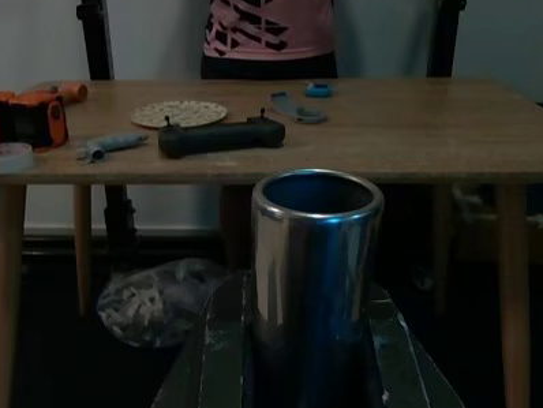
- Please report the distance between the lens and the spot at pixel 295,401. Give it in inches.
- 3.1 inches from the camera.
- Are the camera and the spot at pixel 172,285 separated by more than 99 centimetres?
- Yes
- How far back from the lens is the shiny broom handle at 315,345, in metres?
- Its depth is about 0.075 metres.
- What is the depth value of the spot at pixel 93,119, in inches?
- I'd say 39.6 inches.
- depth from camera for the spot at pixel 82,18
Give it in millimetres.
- It's 1378 millimetres away.
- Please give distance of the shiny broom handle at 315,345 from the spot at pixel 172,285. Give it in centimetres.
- Approximately 142.2 centimetres.
